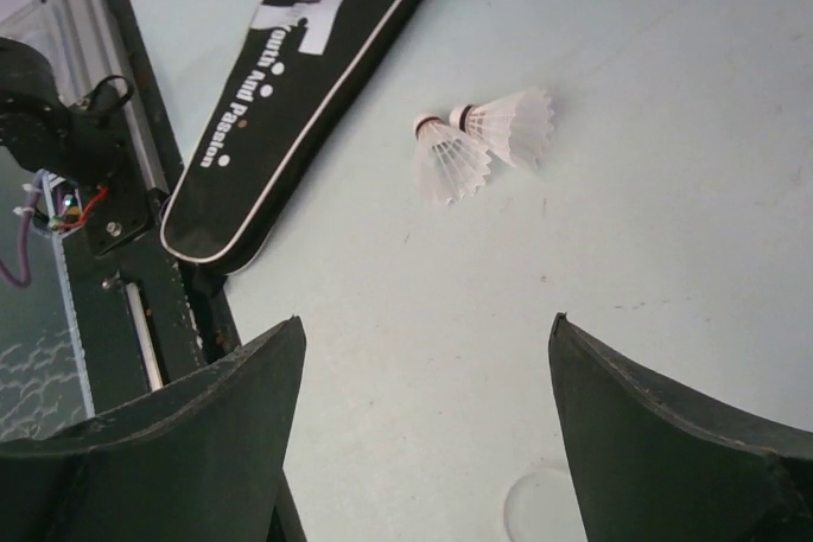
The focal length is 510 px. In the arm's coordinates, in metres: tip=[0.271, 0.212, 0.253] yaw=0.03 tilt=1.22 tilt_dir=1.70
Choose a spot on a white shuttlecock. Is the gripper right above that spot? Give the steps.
White shuttlecock: at (508, 123)
Spot straight below the gripper: (510, 396)
Gap right in the picture ≈ 0.014 m
Gap up in the picture ≈ 0.188 m
Picture right, in the arm's axes = (cos(yaw), sin(yaw)) = (cos(0.03), sin(0.03)) = (1.000, 0.030)
Picture up, in the arm's axes = (-sin(yaw), cos(yaw)) = (-0.030, 1.000)
Move = gap right × picture right + gap up × picture up = 0.014 × (1.000, 0.030) + 0.188 × (-0.030, 1.000) = (0.008, 0.188) m
New position = tip + move = (0.271, 0.212) + (0.008, 0.188) = (0.279, 0.400) m
Length of the move = √(0.008² + 0.188²) = 0.188 m
Lined up (within 0.02 m)? 0.188 ≥ 0.02, so no
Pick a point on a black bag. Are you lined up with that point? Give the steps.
Black bag: at (323, 32)
Spot straight below the gripper: (510, 396)
Gap right in the picture ≈ -0.153 m
Gap up in the picture ≈ 0.330 m
Picture right, in the arm's axes = (cos(yaw), sin(yaw)) = (cos(0.03), sin(0.03)) = (1.000, 0.030)
Picture up, in the arm's axes = (-sin(yaw), cos(yaw)) = (-0.030, 1.000)
Move = gap right × picture right + gap up × picture up = -0.153 × (1.000, 0.030) + 0.330 × (-0.030, 1.000) = (-0.163, 0.325) m
New position = tip + move = (0.271, 0.212) + (-0.163, 0.325) = (0.108, 0.537) m
Length of the move = √((-0.163)² + 0.325²) = 0.364 m
Lined up (within 0.02 m)? 0.364 ≥ 0.02, so no
